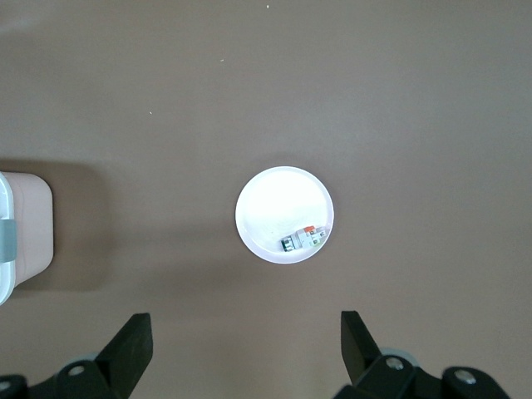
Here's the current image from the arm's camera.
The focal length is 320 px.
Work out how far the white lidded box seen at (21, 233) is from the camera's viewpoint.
Somewhere near 52.3 centimeters.
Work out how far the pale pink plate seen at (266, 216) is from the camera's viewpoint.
Somewhere near 62.3 centimeters.
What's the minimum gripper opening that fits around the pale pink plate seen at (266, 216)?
It's about 18.6 centimeters across.
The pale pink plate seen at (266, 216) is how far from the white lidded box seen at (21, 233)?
roughly 41.5 centimeters
